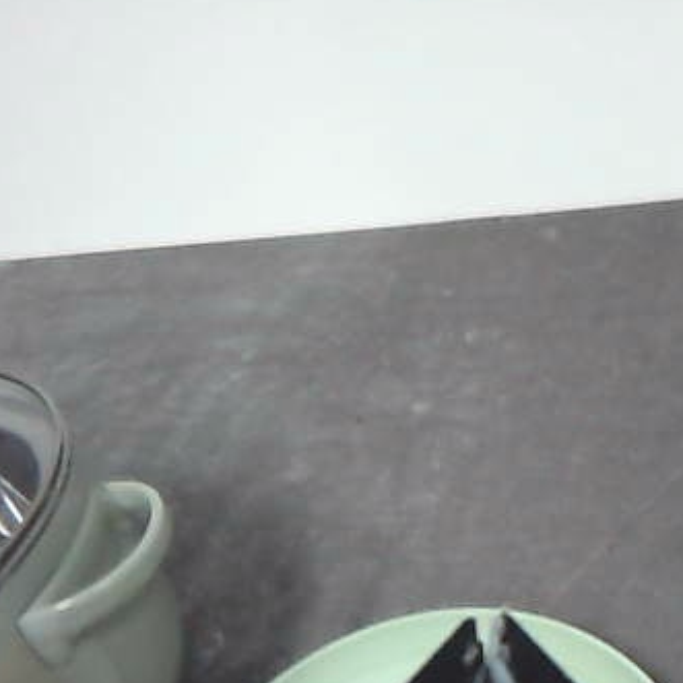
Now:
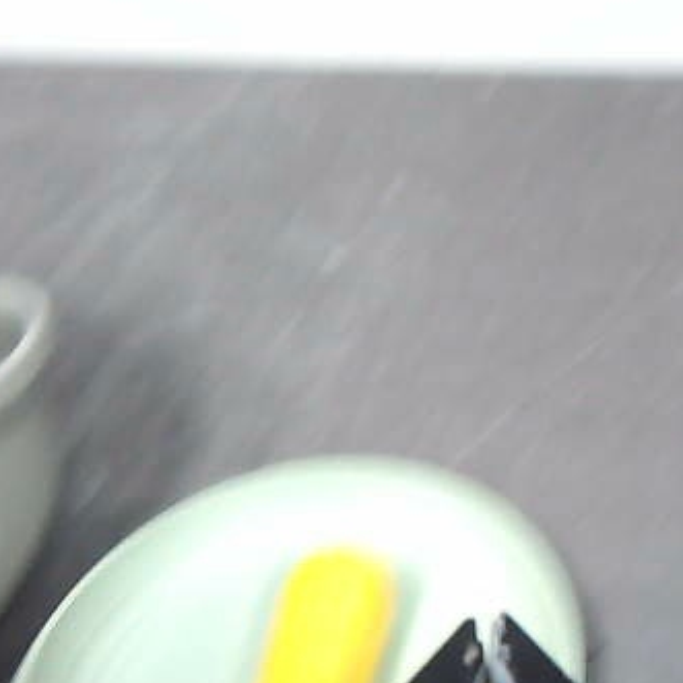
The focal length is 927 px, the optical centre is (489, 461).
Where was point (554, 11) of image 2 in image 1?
[605, 154]
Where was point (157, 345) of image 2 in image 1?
[262, 508]
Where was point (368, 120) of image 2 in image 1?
[440, 274]
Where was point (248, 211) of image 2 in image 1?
[336, 372]
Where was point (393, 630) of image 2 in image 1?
out of view
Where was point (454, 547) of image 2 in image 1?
out of view
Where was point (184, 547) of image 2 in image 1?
out of view
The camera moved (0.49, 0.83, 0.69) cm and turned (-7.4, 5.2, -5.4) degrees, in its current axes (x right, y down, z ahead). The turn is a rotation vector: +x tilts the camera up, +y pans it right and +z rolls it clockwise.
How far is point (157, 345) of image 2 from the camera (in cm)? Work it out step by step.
Match in image 1: (262, 508)
Lens distortion: small
Without the rotation = (262, 508) rotated by (7.4, -5.2, 5.4) degrees = (172, 361)
Shift in y = 361 - 345 = 16 px
Pixels from centre = 361 - 461 = -100 px
Depth = (focal length × move down - pixels from centre × move ahead) / shift = (927 × 0.83 - (-100) × 0.69) / 16 = (769.41 - (-69)) / 16 = 838.41 / 16 = 52.4 cm
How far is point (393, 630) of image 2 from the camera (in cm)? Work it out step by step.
Match in image 1: out of view, so can't triangulate
Depth by eye ≈ 36.9 cm
